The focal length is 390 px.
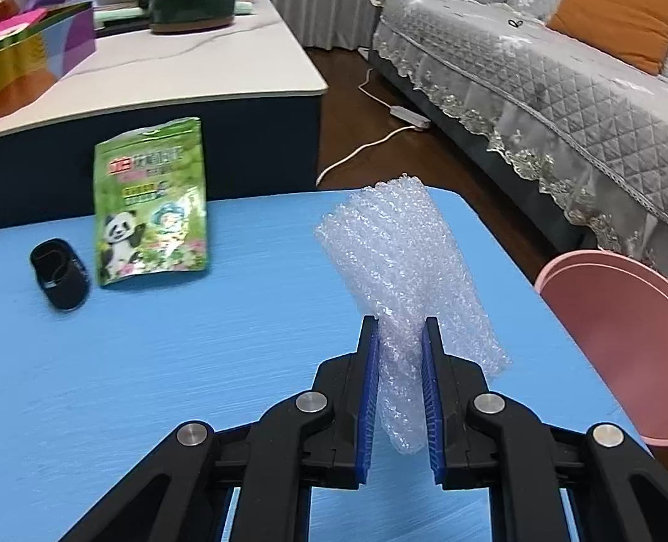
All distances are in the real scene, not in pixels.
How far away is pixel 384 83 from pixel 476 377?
1673 millimetres

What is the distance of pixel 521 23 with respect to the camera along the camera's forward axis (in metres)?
0.95

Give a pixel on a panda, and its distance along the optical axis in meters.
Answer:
(148,204), 0.278 meters

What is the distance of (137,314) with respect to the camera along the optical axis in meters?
0.25

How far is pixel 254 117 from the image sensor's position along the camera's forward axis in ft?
0.98

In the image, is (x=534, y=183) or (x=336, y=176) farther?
(x=336, y=176)

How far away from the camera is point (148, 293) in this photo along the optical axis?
0.857ft

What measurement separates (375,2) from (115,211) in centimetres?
153.2

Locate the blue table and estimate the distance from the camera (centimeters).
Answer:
(85, 387), 20.3 centimeters

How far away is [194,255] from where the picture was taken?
0.27 meters

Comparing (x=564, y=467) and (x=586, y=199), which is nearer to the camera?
(x=564, y=467)

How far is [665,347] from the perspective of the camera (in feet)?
1.12

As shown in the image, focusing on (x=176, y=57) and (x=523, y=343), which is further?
(x=176, y=57)

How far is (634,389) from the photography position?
0.39 m

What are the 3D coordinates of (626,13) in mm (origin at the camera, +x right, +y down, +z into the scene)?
(926, -838, 785)

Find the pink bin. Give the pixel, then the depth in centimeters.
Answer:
(642, 349), 37.8 centimeters

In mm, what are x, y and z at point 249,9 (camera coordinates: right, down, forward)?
(-182, -478, 598)

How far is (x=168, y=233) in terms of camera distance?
0.881 feet

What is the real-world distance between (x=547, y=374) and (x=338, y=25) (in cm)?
217.4

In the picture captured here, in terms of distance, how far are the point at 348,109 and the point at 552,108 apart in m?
0.82
